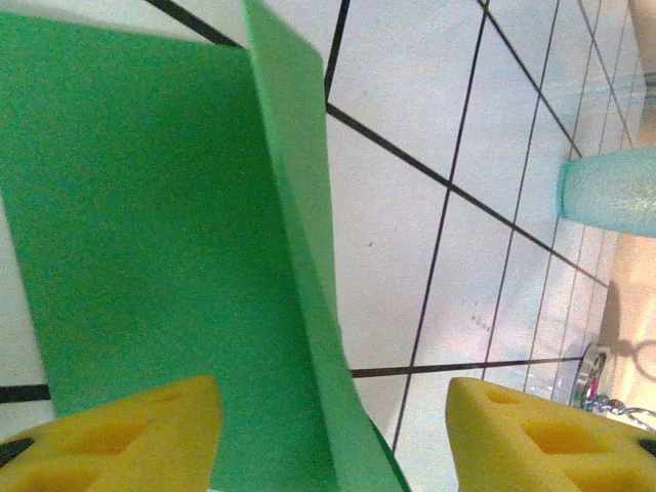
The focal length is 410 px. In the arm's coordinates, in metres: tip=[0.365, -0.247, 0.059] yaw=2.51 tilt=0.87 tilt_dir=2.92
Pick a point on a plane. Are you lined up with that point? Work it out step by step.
Plane: at (155, 227)
Going straight down, the gripper lands at: (222, 343)
Gap right in the image ≈ -0.019 m
Gap up in the image ≈ 0.037 m
Image right, in the arm's axes = (cos(yaw), sin(yaw)) = (cos(2.51), sin(2.51)) = (-0.807, 0.590)
Image up, in the arm's axes = (-sin(yaw), cos(yaw)) = (-0.590, -0.807)
Move = gap right × image right + gap up × image up = -0.019 × (-0.807, 0.590) + 0.037 × (-0.590, -0.807) = (-0.006, -0.041) m
Target = tip + move = (0.365, -0.247) + (-0.006, -0.041) = (0.359, -0.288) m
Distance to move = √((-0.006)² + (-0.041)²) = 0.041 m
Lined up (within 0.02 m)? 0.041 ≥ 0.02, so no
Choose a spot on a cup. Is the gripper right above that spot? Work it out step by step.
Cup: at (614, 189)
Going straight down, the gripper lands at: (222, 343)
Gap right in the image ≈ 0.320 m
Gap up in the image ≈ 0.047 m
Image right, in the arm's axes = (cos(yaw), sin(yaw)) = (cos(2.51), sin(2.51)) = (-0.807, 0.590)
Image up, in the arm's axes = (-sin(yaw), cos(yaw)) = (-0.590, -0.807)
Move = gap right × image right + gap up × image up = 0.320 × (-0.807, 0.590) + 0.047 × (-0.590, -0.807) = (-0.286, 0.151) m
Target = tip + move = (0.365, -0.247) + (-0.286, 0.151) = (0.079, -0.096) m
Distance to move = √((-0.286)² + 0.151²) = 0.323 m
Lined up (within 0.02 m)? 0.323 ≥ 0.02, so no
